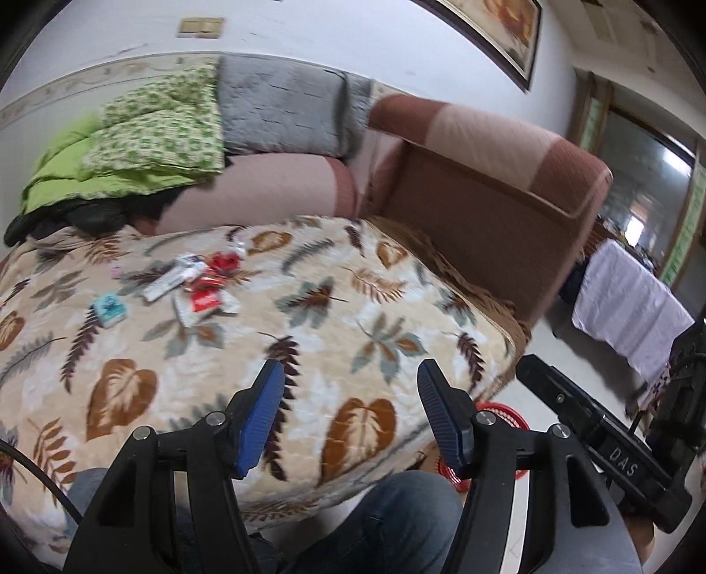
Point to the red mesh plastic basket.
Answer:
(503, 420)

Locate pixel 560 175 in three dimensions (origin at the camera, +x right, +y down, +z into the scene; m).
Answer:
(0.521, -0.292, 0.475)

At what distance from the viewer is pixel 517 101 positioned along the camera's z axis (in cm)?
143.5

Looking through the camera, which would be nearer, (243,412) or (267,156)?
(243,412)

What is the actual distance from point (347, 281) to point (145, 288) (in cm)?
44.6

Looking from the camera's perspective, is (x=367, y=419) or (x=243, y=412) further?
(x=367, y=419)

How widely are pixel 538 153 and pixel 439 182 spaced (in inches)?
15.29

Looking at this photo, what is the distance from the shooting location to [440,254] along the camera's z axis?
31.82 inches

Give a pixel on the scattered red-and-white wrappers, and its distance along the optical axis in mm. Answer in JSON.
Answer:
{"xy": [199, 287], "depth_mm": 433}

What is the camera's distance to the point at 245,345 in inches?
16.32

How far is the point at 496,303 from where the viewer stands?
670 mm

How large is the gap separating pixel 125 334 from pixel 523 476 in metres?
1.24

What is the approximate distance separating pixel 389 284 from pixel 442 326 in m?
0.17

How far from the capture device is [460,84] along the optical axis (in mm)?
1157

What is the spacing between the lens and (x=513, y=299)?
0.67 metres

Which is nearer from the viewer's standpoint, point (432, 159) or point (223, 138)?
point (223, 138)

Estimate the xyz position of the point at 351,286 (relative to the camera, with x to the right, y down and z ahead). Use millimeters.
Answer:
(2, -15, 615)

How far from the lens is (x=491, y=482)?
0.05m

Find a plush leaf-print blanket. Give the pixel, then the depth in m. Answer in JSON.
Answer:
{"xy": [309, 318], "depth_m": 0.503}

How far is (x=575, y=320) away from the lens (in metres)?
1.31

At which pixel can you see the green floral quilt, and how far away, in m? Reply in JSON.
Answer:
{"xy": [146, 137], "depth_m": 0.496}
